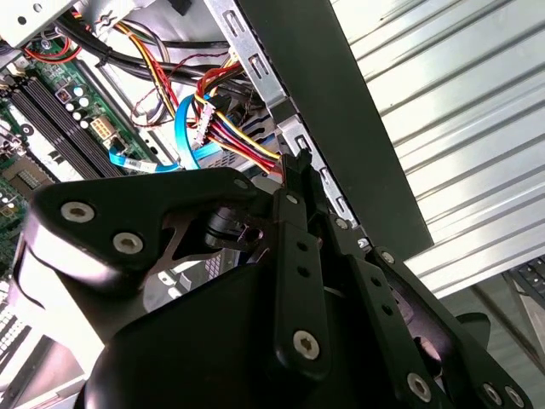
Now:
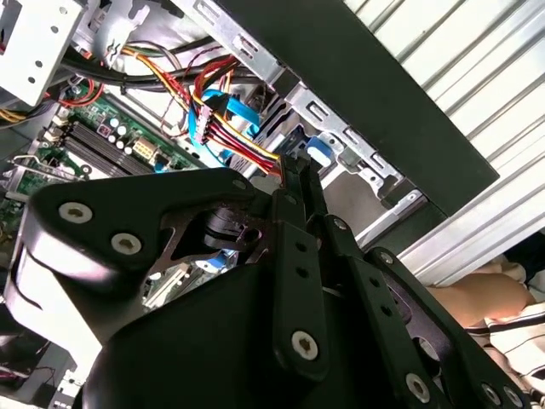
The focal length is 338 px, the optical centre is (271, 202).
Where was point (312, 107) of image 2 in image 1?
[299, 140]
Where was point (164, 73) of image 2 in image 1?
[154, 62]
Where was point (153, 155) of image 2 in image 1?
[110, 137]
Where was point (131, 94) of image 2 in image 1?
[106, 69]
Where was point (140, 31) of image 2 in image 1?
[137, 13]
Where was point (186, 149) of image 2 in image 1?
[146, 141]
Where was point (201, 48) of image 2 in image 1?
[194, 51]
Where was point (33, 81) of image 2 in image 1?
[23, 22]
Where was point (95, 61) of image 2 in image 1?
[82, 24]
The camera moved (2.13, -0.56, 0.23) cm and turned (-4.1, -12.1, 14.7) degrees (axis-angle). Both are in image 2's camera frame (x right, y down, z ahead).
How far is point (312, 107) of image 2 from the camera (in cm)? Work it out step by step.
In image 1: (299, 140)
Lens distortion: small
Without the rotation = (299, 140) rotated by (4.1, 12.1, -14.7) degrees = (352, 97)
Parallax in x = 352 - 312 = 40 px
Pixels from centre = 352 - 271 = 81 px
Depth = (focal length * move right - pixels from centre * move ahead) / parallax = (338 * 2.13 - 81 * 0.23) / 40 = (719.94 - 18.63) / 40 = 701.31 / 40 = 17.5 cm
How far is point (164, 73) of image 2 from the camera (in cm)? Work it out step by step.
In image 1: (154, 62)
Lens distortion: small
Without the rotation = (154, 62) rotated by (4.1, 12.1, -14.7) degrees = (194, 67)
Parallax in x = 194 - 164 = 30 px
Pixels from centre = 194 - 271 = -77 px
Depth = (focal length * move right - pixels from centre * move ahead) / parallax = (338 * 2.13 - (-77) * 0.23) / 30 = (719.94 - (-17.71)) / 30 = 737.65 / 30 = 24.6 cm
